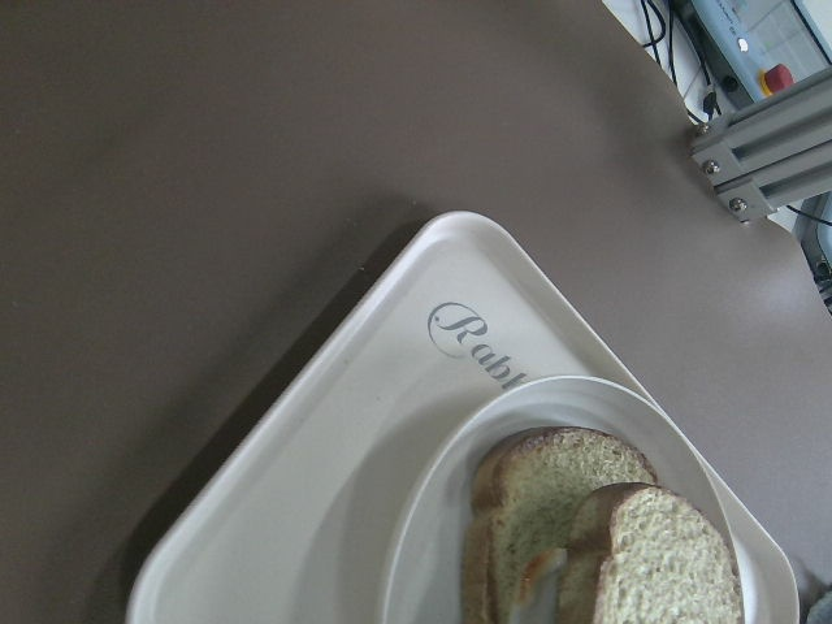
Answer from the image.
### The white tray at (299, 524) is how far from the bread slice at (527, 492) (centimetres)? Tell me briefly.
The distance is about 9.2 centimeters.

